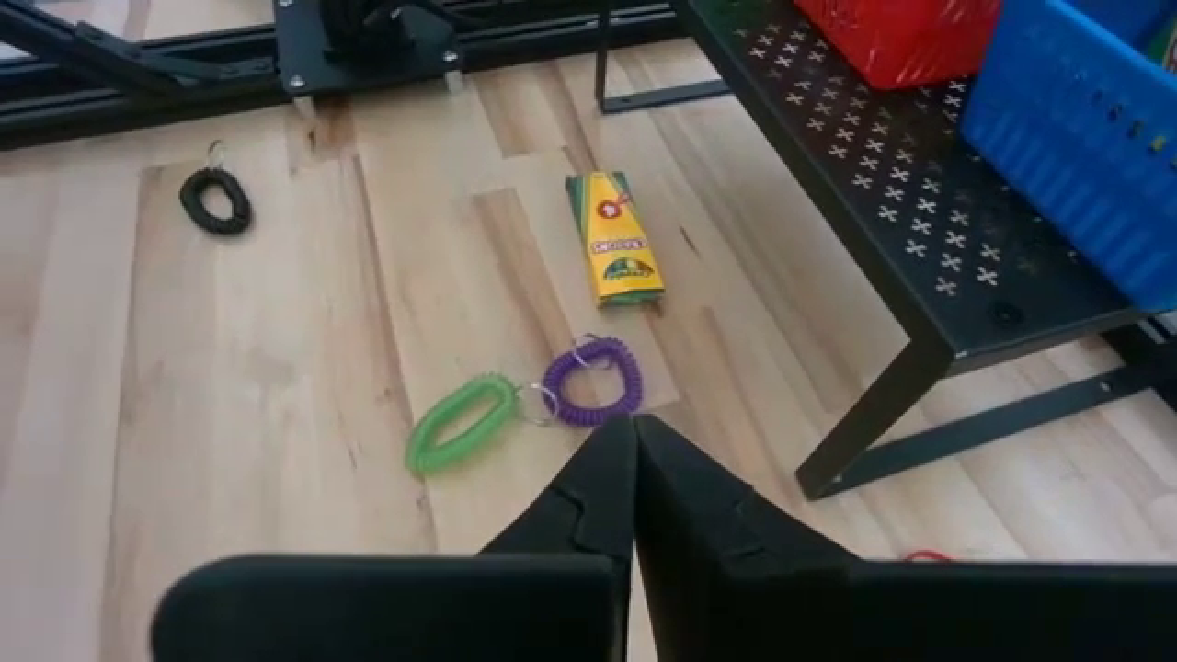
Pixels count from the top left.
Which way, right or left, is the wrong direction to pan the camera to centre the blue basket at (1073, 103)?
Left
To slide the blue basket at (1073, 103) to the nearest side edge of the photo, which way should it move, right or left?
Right
